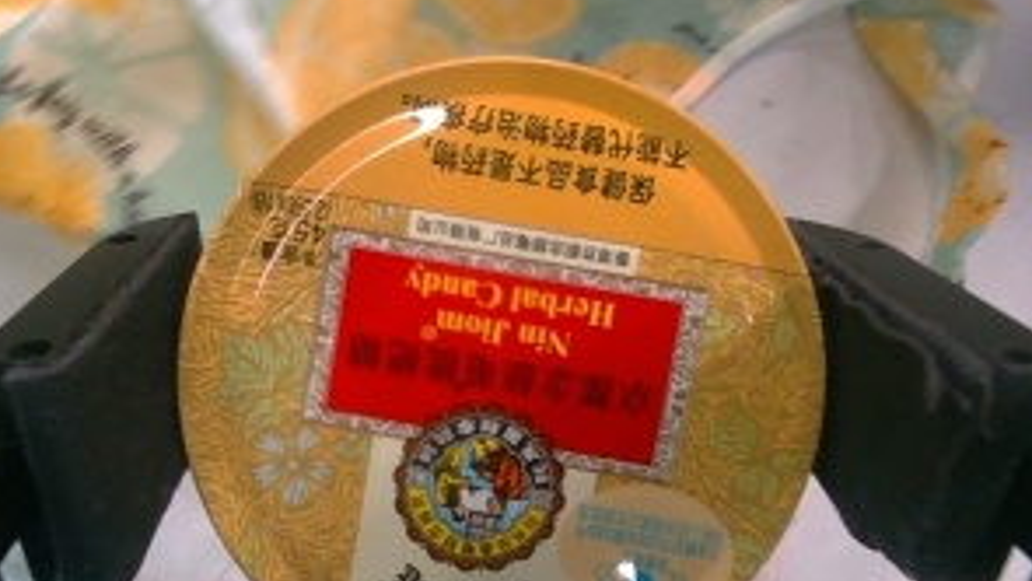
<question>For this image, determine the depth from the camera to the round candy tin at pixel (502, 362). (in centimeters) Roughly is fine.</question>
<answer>approx. 8 centimeters</answer>
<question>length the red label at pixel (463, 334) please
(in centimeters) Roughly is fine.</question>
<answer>approx. 3 centimeters</answer>
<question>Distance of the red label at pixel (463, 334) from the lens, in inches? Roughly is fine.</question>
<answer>approx. 3 inches</answer>
